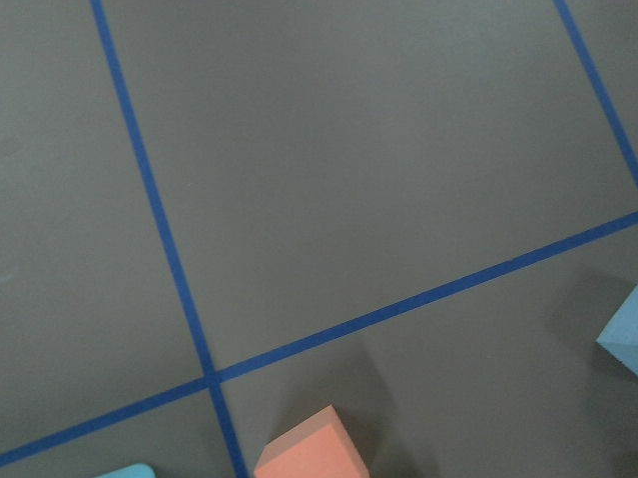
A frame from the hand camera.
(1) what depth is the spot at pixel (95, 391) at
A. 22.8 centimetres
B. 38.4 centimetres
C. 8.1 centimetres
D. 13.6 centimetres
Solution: B
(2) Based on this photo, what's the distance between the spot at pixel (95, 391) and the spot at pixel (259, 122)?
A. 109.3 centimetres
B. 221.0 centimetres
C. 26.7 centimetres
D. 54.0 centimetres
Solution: C
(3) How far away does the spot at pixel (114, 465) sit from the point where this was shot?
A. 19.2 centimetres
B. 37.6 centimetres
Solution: B
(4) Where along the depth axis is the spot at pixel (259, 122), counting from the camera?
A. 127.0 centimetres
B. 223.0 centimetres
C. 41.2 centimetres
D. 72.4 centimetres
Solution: C
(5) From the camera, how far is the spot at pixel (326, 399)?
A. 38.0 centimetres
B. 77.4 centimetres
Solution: A
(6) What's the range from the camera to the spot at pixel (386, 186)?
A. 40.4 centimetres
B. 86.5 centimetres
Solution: A
